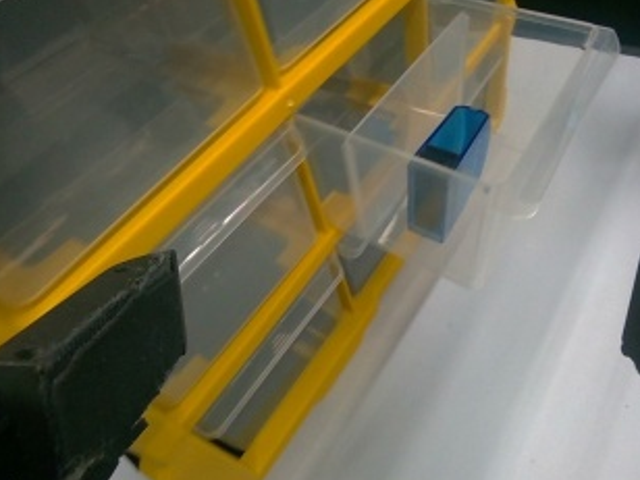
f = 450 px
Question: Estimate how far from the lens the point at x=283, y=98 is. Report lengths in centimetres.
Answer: About 18.6cm.

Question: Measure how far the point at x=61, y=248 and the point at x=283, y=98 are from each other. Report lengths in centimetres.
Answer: About 9.7cm.

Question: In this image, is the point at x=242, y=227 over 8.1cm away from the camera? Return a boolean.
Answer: True

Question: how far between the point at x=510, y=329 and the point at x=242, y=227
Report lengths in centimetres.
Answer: About 22.6cm.

